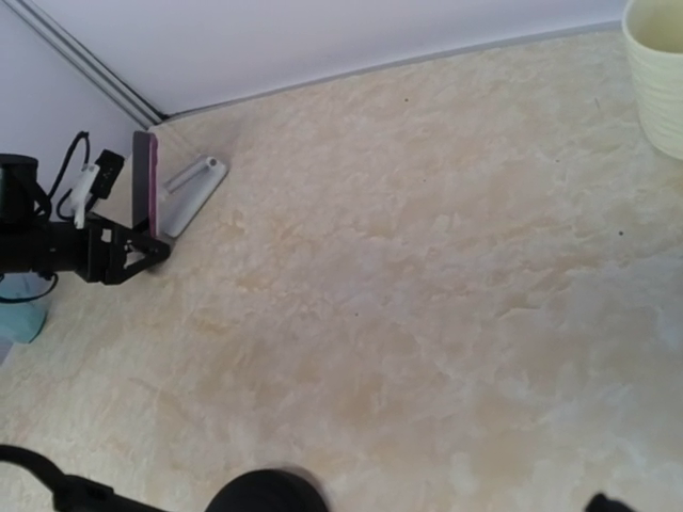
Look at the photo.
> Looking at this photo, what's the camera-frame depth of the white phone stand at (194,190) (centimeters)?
66.1 cm
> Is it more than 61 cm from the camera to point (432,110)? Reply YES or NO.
NO
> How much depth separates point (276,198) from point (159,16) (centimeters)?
15.4 cm
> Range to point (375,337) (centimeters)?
38.1 cm
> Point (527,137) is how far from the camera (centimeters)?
39.9 cm
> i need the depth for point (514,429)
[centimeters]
28.5 cm
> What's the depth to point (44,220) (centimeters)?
54.9 cm
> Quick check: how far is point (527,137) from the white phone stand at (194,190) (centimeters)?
41.6 cm
